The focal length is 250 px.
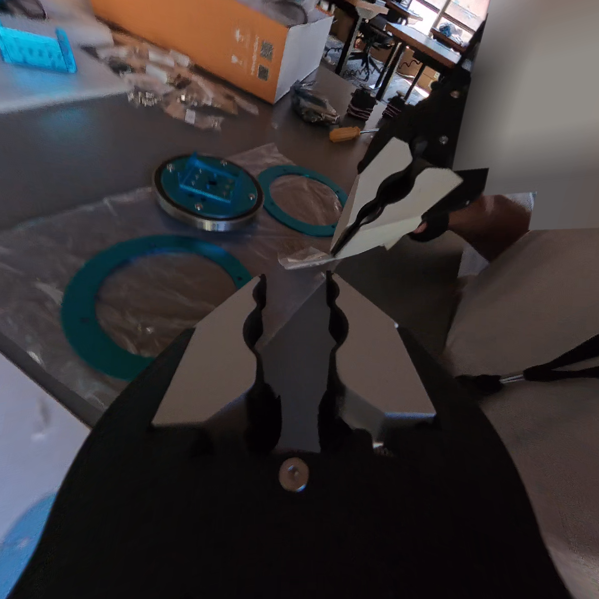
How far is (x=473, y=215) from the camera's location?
259 mm

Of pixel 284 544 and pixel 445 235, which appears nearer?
pixel 284 544

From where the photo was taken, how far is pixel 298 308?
0.21m

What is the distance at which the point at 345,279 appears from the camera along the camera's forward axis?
0.24 metres

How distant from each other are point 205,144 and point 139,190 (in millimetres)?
108

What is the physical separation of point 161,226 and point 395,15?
4.36 m

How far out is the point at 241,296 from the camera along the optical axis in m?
0.11

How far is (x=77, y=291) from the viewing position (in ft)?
0.52

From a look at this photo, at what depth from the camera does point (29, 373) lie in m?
0.13

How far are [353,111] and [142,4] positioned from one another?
1.134 ft

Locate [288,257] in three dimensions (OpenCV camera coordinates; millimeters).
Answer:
(-9, -36, 217)

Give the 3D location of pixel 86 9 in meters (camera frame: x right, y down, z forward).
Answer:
(-0.312, -0.425, 0.369)

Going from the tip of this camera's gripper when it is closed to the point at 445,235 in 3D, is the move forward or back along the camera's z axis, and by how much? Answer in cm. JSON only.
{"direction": "forward", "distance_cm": 19.8}

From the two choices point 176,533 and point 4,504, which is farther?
point 4,504

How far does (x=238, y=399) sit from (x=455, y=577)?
5.2 centimetres

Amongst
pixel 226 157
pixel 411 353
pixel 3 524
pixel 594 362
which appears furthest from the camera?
pixel 226 157

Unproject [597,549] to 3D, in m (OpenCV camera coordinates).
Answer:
(0.146, 0.122, 0.123)

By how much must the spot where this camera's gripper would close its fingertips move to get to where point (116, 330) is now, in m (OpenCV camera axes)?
(-0.113, 0.034, 0.002)

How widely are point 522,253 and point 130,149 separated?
1.251 feet

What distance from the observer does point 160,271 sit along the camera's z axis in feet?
0.61

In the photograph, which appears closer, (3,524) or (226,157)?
(3,524)

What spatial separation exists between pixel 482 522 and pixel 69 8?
0.58 m

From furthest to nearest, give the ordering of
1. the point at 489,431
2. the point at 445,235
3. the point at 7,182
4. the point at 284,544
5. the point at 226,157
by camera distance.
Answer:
the point at 445,235 > the point at 226,157 > the point at 7,182 > the point at 489,431 > the point at 284,544

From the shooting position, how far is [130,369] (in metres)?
0.14

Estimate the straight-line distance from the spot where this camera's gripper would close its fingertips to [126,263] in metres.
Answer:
0.13

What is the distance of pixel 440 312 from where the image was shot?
0.856ft

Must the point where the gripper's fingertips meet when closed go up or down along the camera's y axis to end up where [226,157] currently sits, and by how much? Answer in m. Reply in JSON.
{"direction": "up", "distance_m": 0.147}
